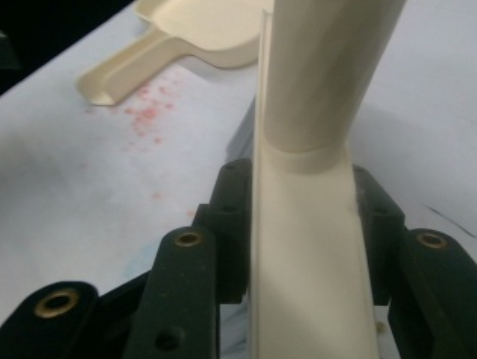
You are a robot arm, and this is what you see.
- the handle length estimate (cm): 8.2
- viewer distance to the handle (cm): 24.9
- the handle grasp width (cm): 2.8
